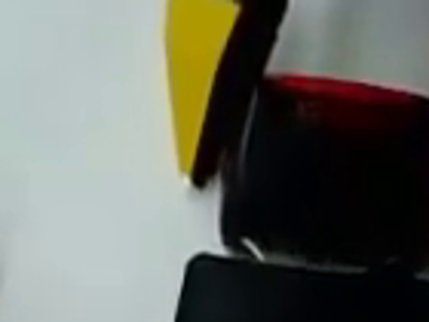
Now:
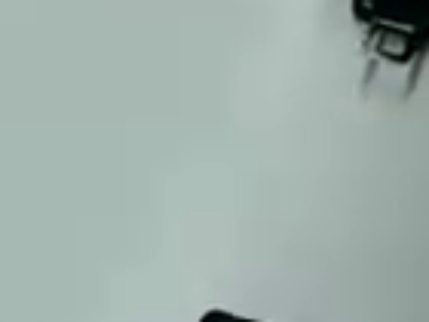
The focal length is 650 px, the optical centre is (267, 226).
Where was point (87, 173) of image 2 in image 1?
out of view
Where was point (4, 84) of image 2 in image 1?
out of view
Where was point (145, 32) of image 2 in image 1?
out of view
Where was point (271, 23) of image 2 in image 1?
out of view
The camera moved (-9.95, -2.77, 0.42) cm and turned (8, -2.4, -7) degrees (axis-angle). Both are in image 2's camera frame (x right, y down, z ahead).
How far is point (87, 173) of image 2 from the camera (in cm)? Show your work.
In image 1: out of view, so can't triangulate
Depth by eye ≈ 21.1 cm
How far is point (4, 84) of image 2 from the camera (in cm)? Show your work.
In image 1: out of view, so can't triangulate
Depth by eye ≈ 24.4 cm
